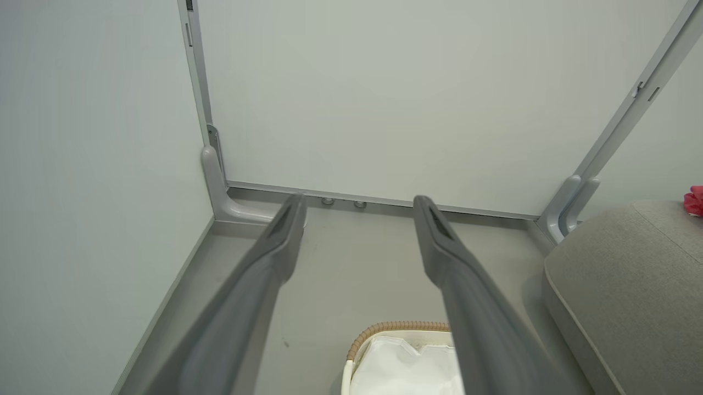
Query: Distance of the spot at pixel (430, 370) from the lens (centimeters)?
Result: about 43.3cm
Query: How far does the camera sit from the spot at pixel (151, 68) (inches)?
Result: about 13.5in
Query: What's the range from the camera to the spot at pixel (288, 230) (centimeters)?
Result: about 8.6cm
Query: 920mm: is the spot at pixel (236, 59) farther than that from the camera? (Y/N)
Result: N
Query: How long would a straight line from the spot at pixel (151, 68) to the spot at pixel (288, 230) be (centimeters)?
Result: about 39.9cm
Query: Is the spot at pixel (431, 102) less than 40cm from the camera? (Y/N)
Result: N
